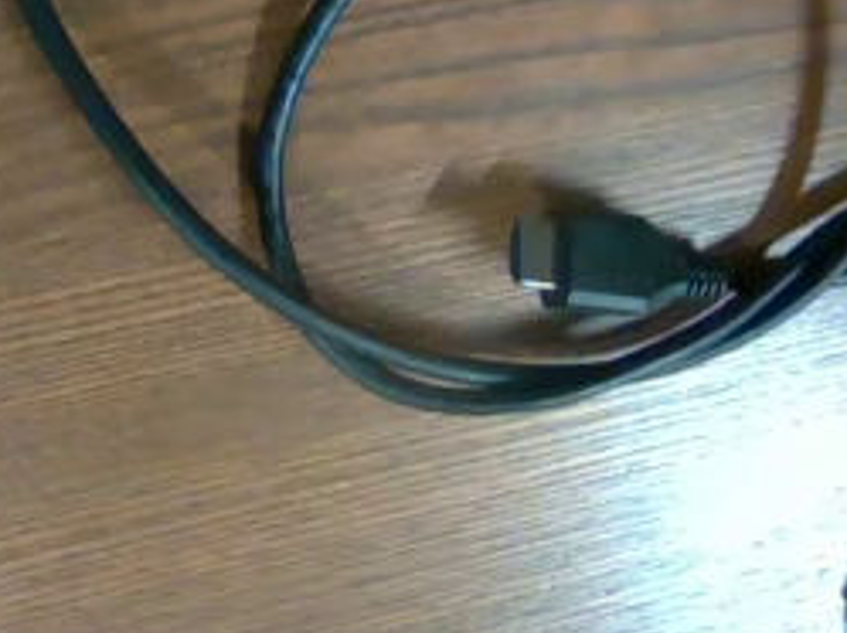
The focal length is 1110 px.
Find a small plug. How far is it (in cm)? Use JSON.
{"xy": [600, 260], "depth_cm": 22.2}
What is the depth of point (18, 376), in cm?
21.8
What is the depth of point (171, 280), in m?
0.22
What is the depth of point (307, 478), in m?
0.23
